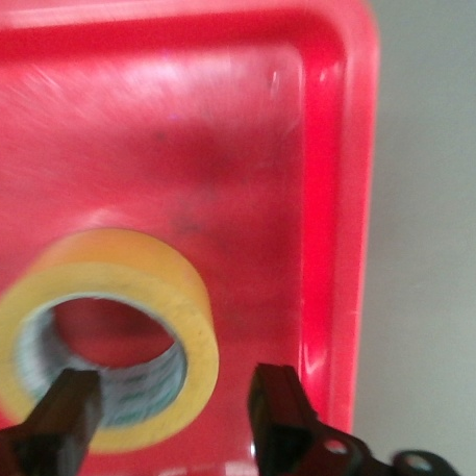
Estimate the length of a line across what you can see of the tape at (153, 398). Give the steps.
Physical size ~ 10.8 cm
Opposite edges: (1, 296), (216, 380)
Size in pixels = sqrt((216 - 1)**2 + (380 - 296)**2) = 231 px
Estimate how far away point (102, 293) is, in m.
0.178
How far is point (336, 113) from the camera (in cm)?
18.4
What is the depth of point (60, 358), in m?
0.236
